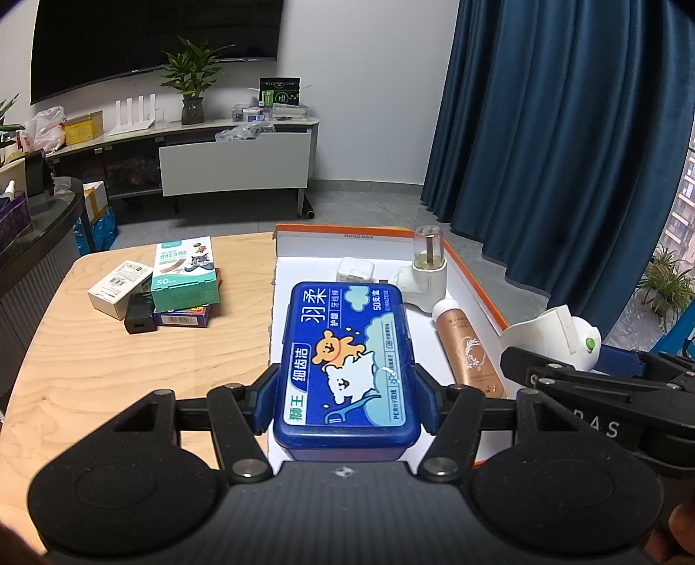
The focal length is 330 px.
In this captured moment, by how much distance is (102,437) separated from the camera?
6.1 cm

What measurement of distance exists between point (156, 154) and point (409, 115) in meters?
1.343

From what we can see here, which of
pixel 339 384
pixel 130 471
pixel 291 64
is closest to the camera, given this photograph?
pixel 130 471

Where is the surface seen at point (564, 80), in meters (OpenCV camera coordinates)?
(0.812, -0.812, 0.790)

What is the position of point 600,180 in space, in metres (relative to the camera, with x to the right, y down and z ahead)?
(0.866, -0.403, 0.796)

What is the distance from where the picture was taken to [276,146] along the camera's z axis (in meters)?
1.141

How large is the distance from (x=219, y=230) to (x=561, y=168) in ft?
4.605

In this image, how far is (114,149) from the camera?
1.033 m

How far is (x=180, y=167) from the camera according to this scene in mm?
1069

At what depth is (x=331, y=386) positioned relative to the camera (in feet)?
0.399

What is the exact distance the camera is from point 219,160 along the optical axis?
1.106 metres

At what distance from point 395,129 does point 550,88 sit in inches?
37.48

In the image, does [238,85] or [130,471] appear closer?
[130,471]

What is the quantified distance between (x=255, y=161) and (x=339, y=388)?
1.236m

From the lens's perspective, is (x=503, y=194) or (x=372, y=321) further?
(x=503, y=194)

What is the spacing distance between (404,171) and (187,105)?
50.60 inches

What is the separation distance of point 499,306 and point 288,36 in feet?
5.172

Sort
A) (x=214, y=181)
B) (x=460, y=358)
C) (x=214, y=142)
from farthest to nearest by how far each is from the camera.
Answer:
(x=214, y=181) > (x=214, y=142) > (x=460, y=358)

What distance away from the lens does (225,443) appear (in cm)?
6.9

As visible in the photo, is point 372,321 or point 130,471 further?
point 372,321

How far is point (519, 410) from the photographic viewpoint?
81 millimetres

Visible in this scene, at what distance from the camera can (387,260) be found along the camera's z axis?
45.9 centimetres

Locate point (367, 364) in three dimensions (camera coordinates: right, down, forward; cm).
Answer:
(0.8, 2.7, 12.9)
